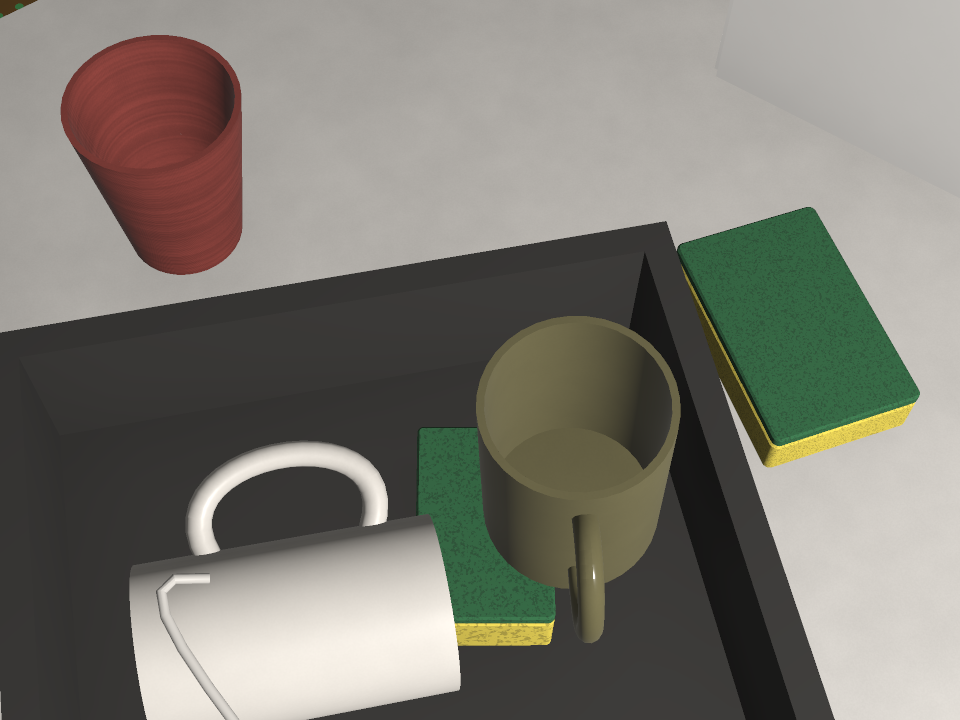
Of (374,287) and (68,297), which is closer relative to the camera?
(374,287)

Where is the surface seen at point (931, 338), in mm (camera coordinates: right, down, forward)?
(221, -11, 701)

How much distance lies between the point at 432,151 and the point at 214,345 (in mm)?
188

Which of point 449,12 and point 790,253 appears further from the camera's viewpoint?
point 449,12

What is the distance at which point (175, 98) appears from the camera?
690 mm

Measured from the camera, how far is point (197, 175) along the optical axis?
0.637 meters

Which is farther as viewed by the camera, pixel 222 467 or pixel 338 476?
pixel 338 476

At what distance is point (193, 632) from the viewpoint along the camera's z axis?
1.674 feet

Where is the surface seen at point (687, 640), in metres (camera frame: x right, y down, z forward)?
(0.090, 0.121, 0.619)

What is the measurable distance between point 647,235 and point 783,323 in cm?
8.4

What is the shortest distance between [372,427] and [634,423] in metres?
0.138

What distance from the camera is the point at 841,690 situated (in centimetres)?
61.2

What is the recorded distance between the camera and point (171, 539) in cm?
63.9

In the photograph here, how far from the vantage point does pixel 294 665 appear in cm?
51.4

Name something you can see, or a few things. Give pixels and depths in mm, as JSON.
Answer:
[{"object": "cup", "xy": [161, 126], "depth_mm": 703}, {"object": "mug", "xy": [298, 607], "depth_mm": 516}]

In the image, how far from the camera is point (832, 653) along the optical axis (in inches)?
24.41

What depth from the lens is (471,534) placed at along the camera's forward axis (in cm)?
60.5

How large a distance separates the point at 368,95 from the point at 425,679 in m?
0.359
